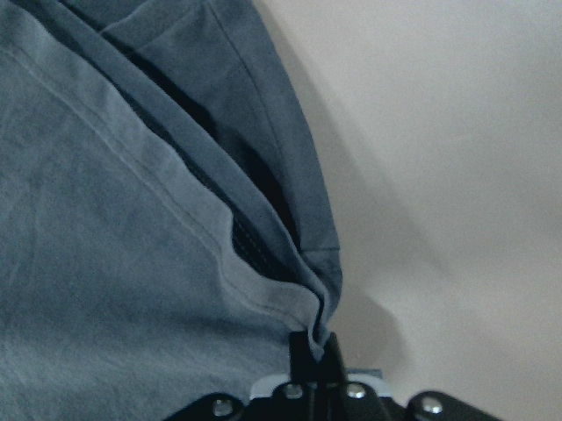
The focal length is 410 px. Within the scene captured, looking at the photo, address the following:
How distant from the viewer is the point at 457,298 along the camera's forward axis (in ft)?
0.614

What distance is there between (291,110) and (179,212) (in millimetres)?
66

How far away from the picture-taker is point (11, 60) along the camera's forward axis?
0.181 meters

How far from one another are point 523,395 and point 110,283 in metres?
0.195

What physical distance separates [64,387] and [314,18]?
20.1 cm

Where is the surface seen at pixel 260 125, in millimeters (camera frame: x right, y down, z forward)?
(-9, -35, 172)

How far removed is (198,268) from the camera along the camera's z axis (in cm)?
17.8

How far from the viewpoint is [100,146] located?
184mm

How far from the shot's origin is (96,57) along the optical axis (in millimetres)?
181

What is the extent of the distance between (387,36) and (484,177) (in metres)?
0.078

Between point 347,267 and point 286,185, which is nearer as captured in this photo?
point 286,185

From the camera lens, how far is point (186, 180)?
178 millimetres

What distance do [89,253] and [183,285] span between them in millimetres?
46

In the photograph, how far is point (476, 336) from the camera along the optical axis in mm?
187

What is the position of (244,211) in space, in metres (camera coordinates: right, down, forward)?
(-0.016, 0.001, 0.172)

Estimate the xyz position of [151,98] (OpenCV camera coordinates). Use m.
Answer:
(-0.058, -0.049, 0.179)

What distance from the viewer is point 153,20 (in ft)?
0.577

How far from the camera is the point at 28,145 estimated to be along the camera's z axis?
18.4 cm

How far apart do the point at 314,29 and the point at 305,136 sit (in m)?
0.057
